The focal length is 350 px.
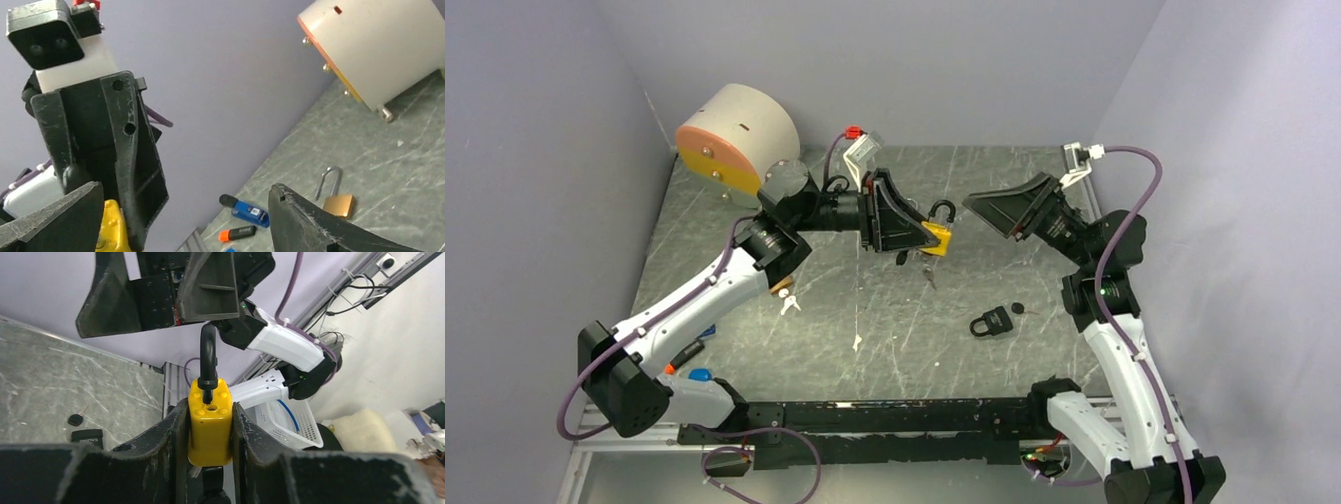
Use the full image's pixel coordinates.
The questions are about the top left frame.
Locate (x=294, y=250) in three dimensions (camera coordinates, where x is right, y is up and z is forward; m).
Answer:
(0.022, -0.039, 0.107)

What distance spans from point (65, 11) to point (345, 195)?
0.558 metres

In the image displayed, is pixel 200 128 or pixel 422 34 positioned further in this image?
pixel 200 128

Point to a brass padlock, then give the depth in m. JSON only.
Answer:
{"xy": [337, 203], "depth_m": 0.639}

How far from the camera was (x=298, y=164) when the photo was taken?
32.40 inches

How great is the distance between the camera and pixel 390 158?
2.112ft

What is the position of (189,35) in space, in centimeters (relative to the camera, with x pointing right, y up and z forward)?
(-8.1, 21.5, 84.1)

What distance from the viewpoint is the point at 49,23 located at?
0.225m

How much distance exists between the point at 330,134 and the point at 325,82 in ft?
0.699

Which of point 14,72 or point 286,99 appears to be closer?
point 14,72

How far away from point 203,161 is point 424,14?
0.568 metres

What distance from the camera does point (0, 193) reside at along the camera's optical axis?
0.816 meters

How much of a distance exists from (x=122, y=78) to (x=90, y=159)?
66 millimetres

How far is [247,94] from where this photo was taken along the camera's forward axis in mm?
912

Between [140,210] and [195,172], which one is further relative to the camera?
[195,172]

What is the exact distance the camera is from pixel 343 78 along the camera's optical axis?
2.105 ft

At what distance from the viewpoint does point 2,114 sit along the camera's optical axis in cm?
78.2

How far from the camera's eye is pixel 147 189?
0.822 ft
